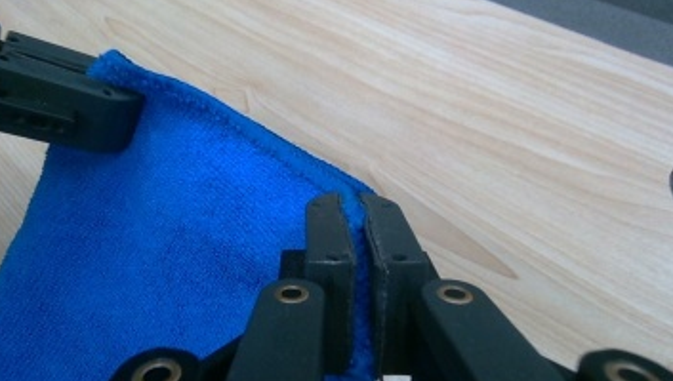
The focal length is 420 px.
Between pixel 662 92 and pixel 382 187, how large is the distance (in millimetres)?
183

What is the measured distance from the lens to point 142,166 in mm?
132

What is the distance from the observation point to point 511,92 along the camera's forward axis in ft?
0.846

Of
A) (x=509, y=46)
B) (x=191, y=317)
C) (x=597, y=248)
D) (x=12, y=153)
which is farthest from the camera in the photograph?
(x=509, y=46)

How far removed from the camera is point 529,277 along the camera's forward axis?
0.630 feet

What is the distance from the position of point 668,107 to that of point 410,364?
26.1 centimetres

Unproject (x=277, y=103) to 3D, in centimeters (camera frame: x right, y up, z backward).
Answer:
(-3.6, 5.3, -25.4)

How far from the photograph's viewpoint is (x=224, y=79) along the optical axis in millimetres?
266

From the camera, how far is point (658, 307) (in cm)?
18.5

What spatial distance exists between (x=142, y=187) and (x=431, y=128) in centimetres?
16.7

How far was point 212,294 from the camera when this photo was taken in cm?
10.8

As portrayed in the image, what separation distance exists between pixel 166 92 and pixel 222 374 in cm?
10.2

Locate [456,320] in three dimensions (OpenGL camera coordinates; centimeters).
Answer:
(1.8, -2.0, -6.3)

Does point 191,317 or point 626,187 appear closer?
point 191,317

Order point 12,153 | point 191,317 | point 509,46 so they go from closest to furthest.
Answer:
1. point 191,317
2. point 12,153
3. point 509,46

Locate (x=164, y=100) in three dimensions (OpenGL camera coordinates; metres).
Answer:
(-0.057, 0.030, -0.134)

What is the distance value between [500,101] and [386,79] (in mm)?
70

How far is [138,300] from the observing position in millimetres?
112

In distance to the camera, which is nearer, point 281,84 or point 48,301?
point 48,301

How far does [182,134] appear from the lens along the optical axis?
13.3 cm

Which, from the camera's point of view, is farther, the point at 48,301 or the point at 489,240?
the point at 489,240

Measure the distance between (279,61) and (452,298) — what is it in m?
0.237

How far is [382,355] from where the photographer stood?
0.077 meters
